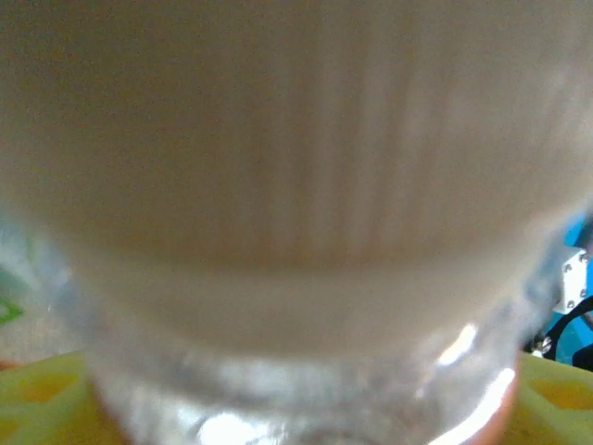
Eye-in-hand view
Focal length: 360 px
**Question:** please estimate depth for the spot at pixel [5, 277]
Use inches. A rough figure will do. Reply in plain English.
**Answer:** The distance between the lens and the spot at pixel [5, 277] is 9 inches.

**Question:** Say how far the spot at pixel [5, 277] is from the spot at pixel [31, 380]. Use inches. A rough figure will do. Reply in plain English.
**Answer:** A string stretched from the spot at pixel [5, 277] to the spot at pixel [31, 380] would measure 8 inches.

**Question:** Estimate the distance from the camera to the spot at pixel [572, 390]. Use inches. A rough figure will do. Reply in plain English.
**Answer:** Along the camera's viewing axis, the spot at pixel [572, 390] is 3 inches out.

